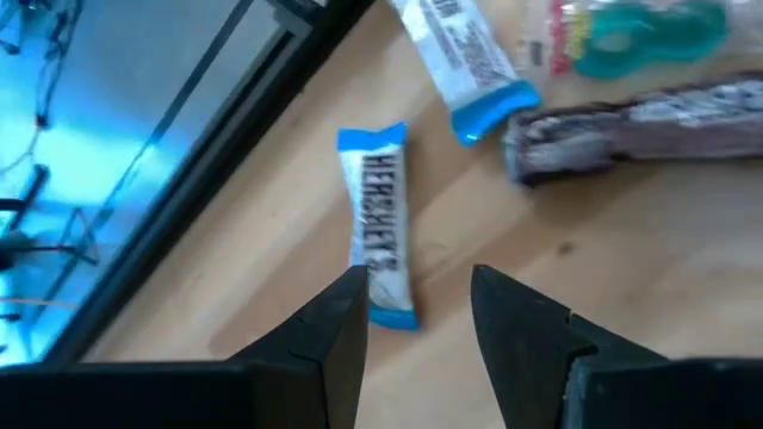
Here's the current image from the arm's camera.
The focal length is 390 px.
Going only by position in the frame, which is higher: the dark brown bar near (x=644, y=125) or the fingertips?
The dark brown bar near (x=644, y=125).
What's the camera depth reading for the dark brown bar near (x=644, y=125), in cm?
12.3 centimeters.
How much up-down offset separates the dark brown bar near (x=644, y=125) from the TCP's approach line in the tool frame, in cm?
3.9 centimeters up.
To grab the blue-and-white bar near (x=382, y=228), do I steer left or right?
Left.
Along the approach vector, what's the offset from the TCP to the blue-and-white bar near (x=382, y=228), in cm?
6.3 centimeters.
